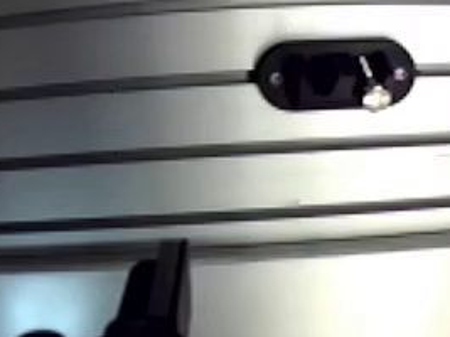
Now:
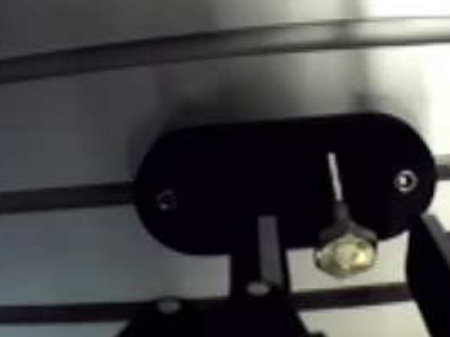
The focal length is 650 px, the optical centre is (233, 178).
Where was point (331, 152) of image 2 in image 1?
[362, 56]
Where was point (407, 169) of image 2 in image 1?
[401, 68]
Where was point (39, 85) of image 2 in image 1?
[205, 14]
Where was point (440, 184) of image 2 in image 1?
[417, 79]
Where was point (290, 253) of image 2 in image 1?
[341, 111]
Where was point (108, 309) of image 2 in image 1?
[226, 149]
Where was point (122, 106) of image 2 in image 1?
[251, 28]
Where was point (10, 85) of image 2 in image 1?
[188, 13]
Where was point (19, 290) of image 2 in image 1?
[174, 136]
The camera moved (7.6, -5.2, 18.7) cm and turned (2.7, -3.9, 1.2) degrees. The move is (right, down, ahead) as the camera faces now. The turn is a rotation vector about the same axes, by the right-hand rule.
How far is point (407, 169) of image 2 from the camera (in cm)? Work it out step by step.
Match in image 1: (401, 68)
Lens distortion: too large to triangulate
Depth ≈ 21.5 cm
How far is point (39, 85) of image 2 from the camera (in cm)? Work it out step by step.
Match in image 1: (205, 14)
Lens distortion: too large to triangulate
Depth ≈ 21.8 cm
